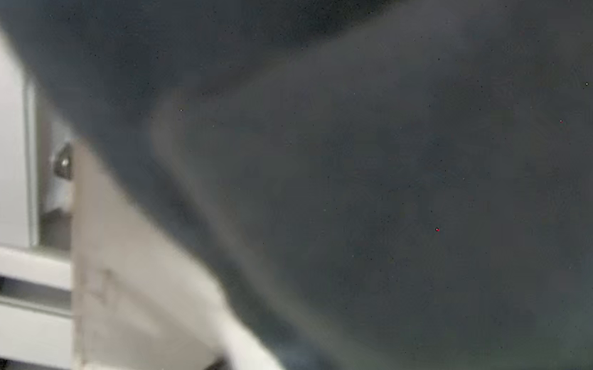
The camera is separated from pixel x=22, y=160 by 11.2 centimetres.
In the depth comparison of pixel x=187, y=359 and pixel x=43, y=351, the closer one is pixel x=187, y=359.
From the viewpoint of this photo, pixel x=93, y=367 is 11.5 centimetres away.
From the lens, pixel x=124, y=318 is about 10.4 centimetres away.
